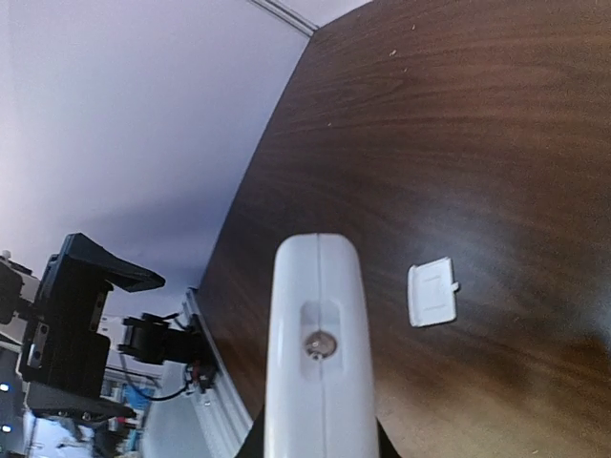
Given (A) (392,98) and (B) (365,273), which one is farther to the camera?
(A) (392,98)

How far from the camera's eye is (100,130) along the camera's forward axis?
1.870 ft

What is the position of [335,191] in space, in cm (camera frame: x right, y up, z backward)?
(3.1, 4.3, -39.0)

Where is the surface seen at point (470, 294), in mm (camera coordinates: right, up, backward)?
(115, -48, -210)

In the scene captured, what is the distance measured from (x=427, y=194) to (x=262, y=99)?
56.9 centimetres

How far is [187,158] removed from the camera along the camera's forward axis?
0.67 metres

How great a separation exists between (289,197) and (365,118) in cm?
16.3

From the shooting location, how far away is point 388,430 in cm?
6.5

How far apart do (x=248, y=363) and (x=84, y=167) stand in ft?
1.74

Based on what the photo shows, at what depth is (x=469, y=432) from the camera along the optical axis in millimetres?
168

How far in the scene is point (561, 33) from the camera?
18.9 cm

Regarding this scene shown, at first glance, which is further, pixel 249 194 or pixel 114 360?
pixel 114 360

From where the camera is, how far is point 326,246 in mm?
64

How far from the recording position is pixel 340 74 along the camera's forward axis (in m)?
0.49

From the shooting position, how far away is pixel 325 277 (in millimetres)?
60

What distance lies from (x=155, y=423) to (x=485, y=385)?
0.84 meters

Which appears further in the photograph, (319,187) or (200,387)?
(200,387)

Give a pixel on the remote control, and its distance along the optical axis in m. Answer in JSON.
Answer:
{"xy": [320, 353], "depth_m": 0.051}
